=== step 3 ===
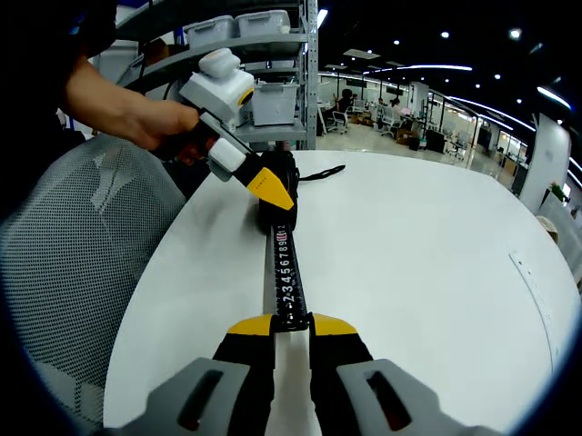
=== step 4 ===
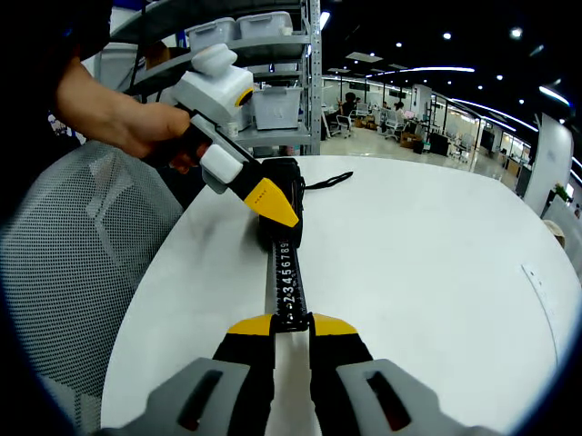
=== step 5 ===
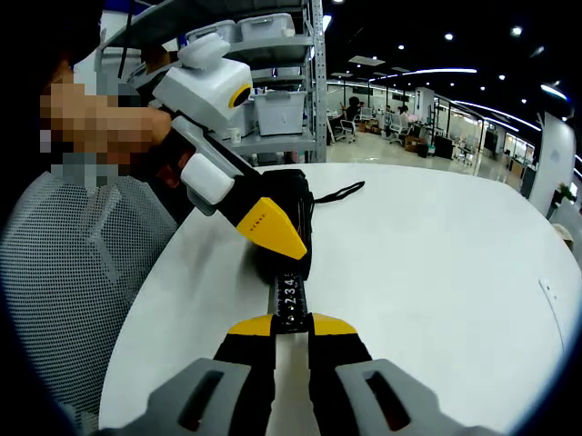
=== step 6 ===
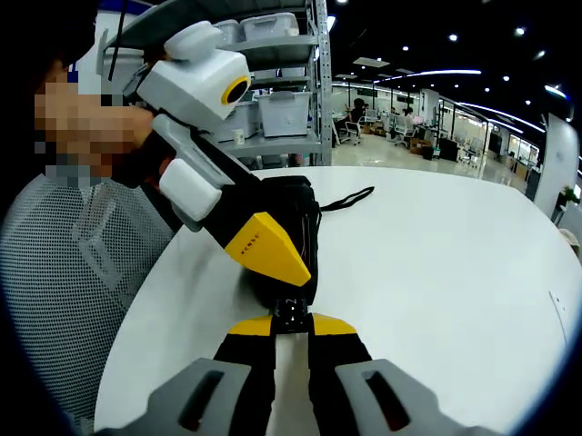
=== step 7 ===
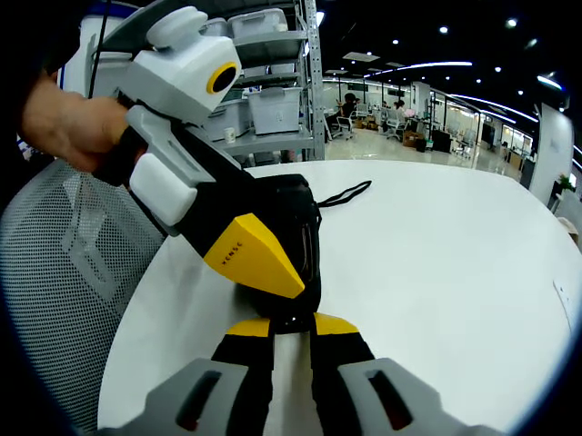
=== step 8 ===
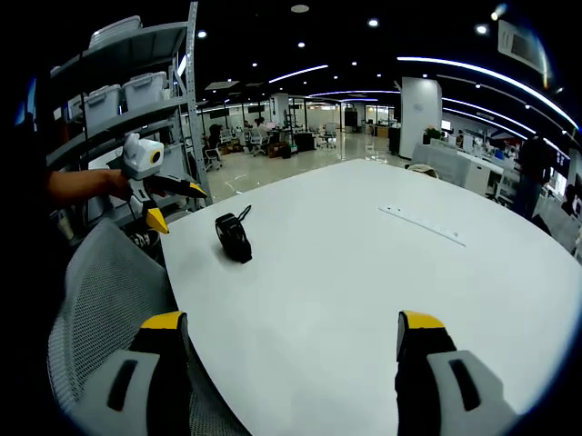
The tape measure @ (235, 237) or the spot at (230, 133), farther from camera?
The spot at (230, 133).
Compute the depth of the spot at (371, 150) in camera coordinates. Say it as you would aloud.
Four hundred ninety-six centimetres.
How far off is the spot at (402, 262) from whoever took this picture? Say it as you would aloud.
Thirty-five centimetres.
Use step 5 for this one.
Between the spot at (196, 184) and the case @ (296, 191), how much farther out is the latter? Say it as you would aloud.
Four centimetres.
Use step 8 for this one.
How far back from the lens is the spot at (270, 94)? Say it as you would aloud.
Five hundred forty-eight centimetres.
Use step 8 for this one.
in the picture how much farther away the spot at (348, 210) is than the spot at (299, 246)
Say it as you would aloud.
Thirteen centimetres.
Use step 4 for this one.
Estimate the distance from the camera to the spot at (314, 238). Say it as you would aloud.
Twenty-three centimetres.
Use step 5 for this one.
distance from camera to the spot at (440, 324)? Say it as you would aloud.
Twelve centimetres.
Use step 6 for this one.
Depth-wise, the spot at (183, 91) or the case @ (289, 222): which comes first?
The spot at (183, 91).
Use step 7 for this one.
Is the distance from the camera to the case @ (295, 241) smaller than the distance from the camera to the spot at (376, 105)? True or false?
True.
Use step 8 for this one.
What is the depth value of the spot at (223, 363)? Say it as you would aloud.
Twenty centimetres.
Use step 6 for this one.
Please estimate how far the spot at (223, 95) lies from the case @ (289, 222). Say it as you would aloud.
Ten centimetres.
